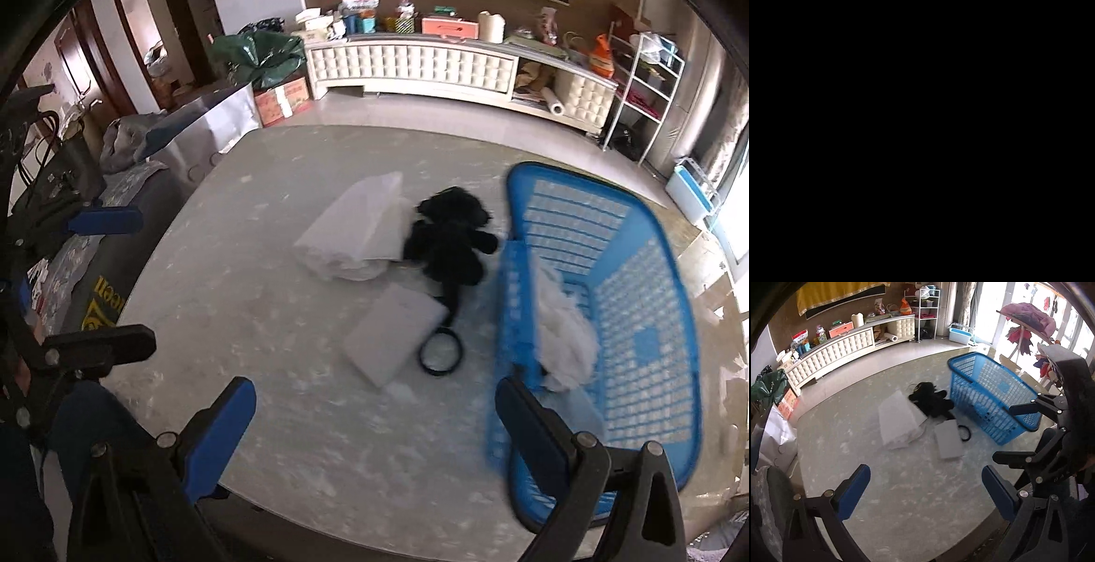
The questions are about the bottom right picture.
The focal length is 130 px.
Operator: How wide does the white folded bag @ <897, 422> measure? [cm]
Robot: 11.9
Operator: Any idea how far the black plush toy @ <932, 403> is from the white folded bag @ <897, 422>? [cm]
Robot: 10.7
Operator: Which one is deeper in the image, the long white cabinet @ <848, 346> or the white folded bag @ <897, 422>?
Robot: long white cabinet
